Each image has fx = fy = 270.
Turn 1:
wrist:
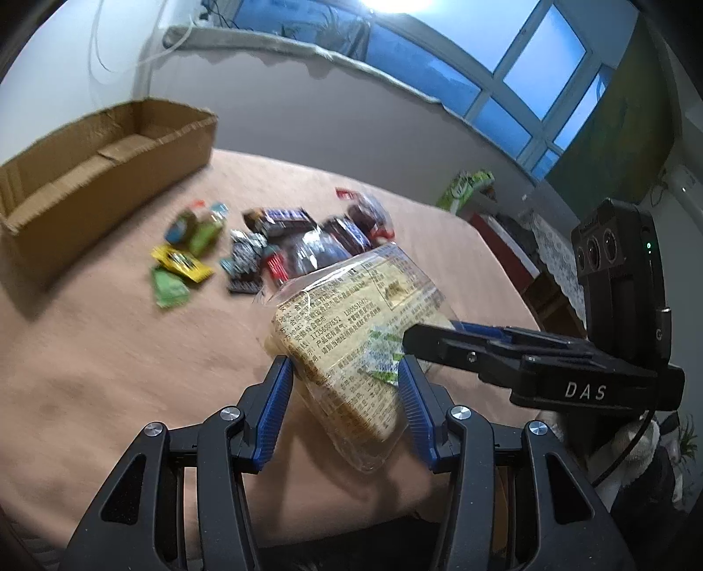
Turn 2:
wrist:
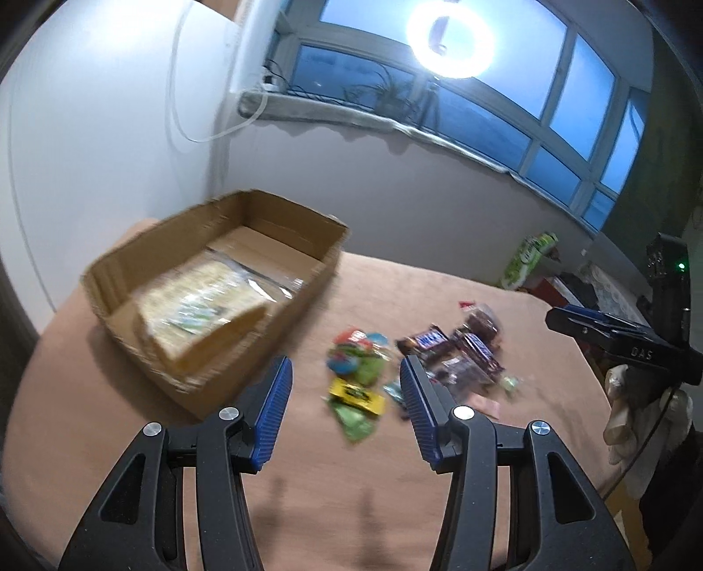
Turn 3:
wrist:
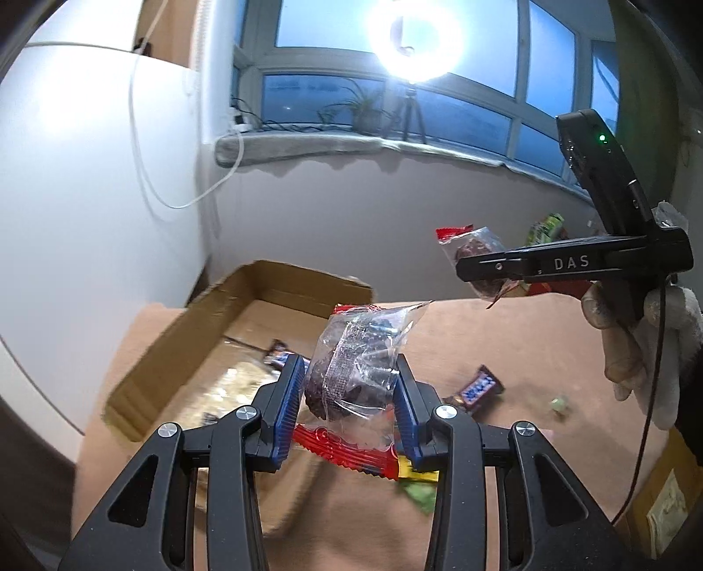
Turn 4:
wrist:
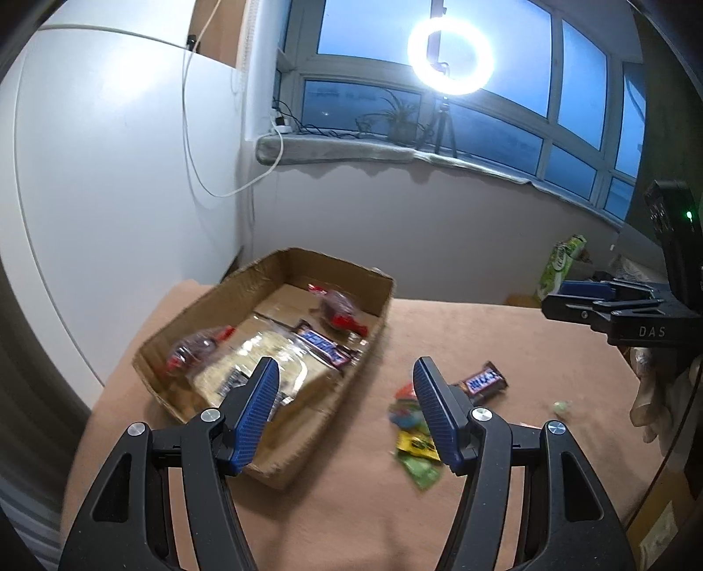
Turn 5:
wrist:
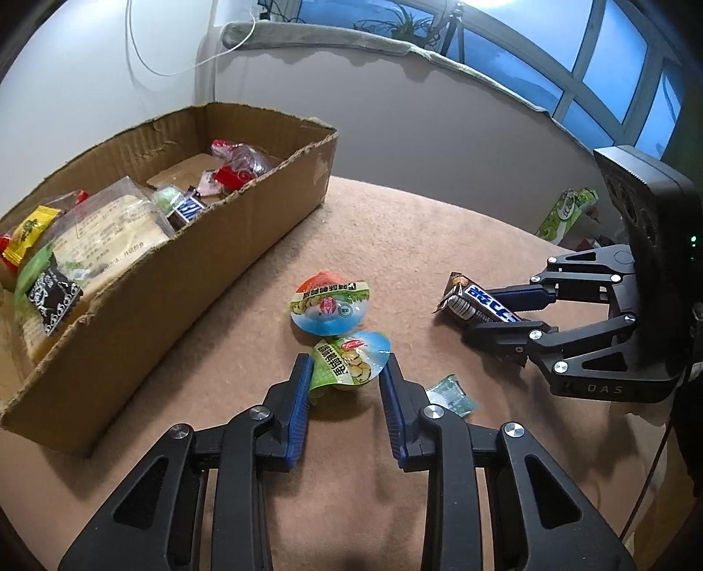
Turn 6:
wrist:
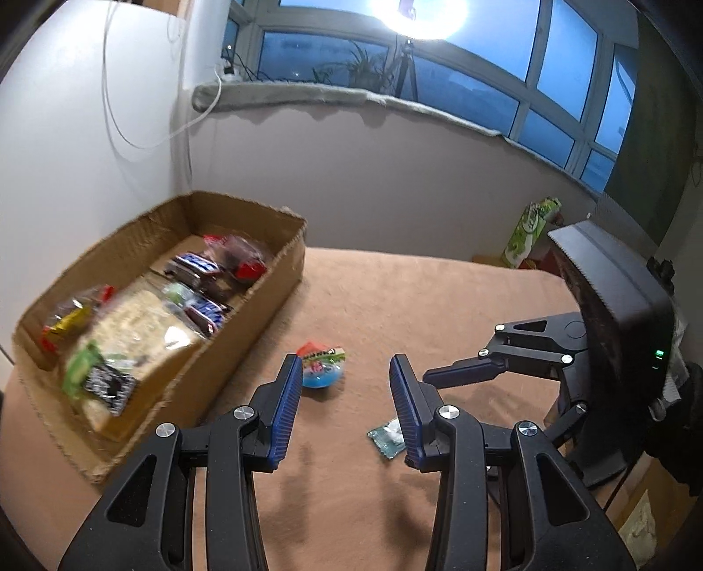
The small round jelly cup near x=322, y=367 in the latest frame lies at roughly 18.4 cm from the camera.
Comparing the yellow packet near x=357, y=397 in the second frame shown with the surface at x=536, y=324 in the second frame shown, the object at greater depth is the surface at x=536, y=324 in the second frame shown.
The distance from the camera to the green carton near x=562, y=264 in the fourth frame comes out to 76.5 cm.
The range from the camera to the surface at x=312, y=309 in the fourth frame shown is 35.0 cm.
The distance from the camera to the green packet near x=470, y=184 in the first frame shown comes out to 84.5 cm.
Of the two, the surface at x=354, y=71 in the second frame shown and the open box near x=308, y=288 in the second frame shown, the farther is the surface at x=354, y=71 in the second frame shown.
